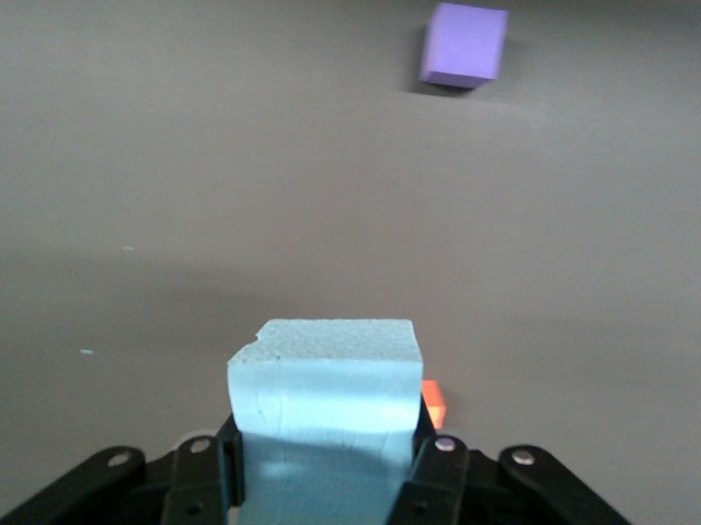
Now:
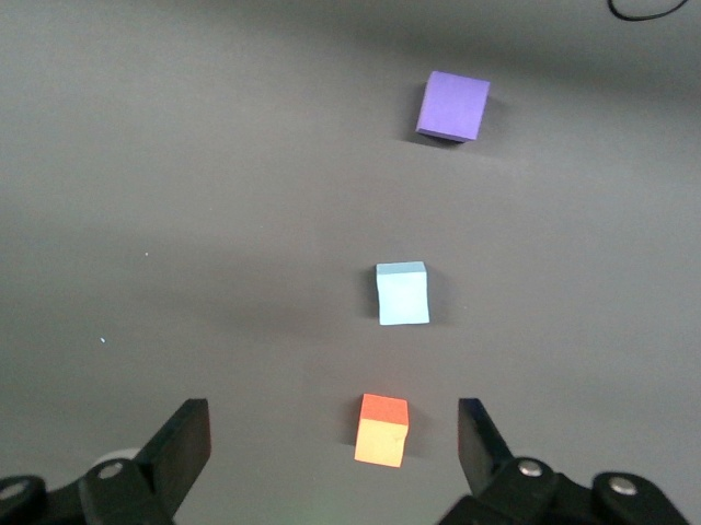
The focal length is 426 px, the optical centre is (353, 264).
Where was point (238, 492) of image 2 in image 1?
hidden
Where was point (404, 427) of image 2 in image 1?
[437, 408]
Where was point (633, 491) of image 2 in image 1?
on the gripper
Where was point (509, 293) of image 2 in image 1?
[536, 253]
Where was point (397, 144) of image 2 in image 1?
[401, 97]
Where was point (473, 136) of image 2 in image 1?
[489, 74]
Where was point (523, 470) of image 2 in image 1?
on the gripper
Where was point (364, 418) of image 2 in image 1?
hidden
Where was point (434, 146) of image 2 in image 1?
[443, 95]
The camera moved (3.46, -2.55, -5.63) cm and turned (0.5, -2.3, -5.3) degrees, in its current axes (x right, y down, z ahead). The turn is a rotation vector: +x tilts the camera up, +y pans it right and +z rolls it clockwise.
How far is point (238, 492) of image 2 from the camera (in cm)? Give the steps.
Match in image 1: hidden, so can't triangulate
Estimated depth ≈ 64.8 cm
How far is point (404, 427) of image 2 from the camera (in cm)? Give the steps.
Match in image 1: (437, 408)
Lens distortion: small
With the camera's turn undone = (437, 408) rotated by (-0.5, 2.3, 5.3) degrees = (441, 421)
Disparity in x = 441 - 404 = 37 px
Pixels from centre = 441 - 353 = 88 px
Depth = (focal length * move right - pixels from centre * move ahead) / disparity = (426 * 3.46 - 88 * (-5.63)) / 37 = (1473.96 - (-495.44)) / 37 = 1969.4 / 37 = 53.2 cm
